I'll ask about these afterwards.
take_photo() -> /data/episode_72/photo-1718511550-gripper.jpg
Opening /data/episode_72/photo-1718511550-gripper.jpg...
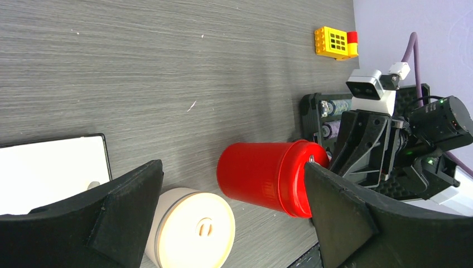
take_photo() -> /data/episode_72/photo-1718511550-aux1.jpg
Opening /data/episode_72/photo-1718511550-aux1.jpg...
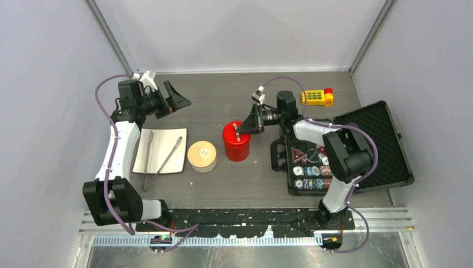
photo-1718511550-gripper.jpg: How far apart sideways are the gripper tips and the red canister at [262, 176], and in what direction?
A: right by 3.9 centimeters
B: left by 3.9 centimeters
A
